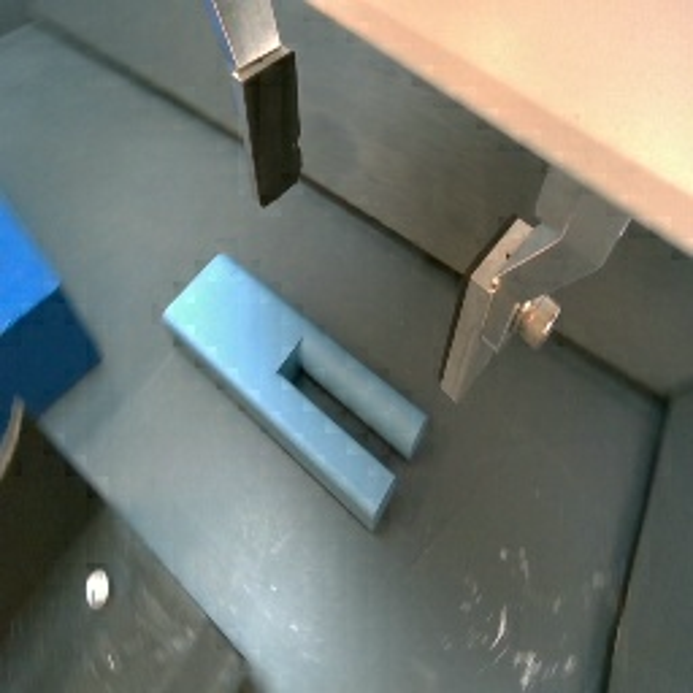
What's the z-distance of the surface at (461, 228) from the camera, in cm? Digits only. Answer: 27.1
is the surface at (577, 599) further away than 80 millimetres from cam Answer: Yes
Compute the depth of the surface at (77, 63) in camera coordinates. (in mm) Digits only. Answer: 417
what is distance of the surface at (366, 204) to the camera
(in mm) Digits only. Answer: 299
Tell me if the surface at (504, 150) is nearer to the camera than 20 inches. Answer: Yes
